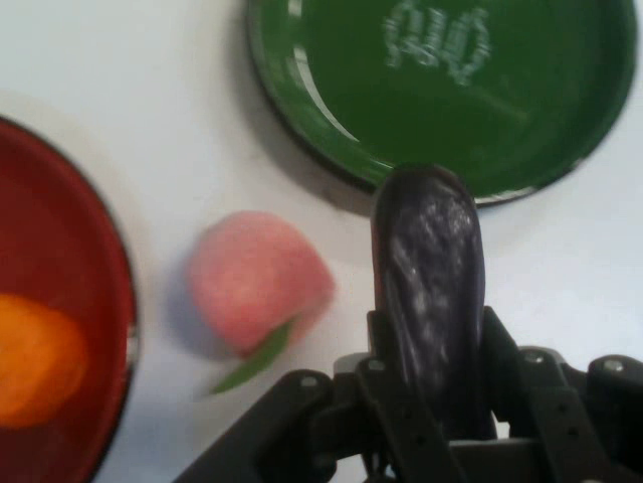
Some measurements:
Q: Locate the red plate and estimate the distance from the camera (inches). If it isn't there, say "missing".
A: <50, 221>, 12.6 in
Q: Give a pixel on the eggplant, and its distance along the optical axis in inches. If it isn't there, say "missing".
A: <431, 283>, 6.5 in
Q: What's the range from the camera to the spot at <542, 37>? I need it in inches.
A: Looks like 14.1 in.
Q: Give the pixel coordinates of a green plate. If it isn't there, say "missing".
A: <441, 90>
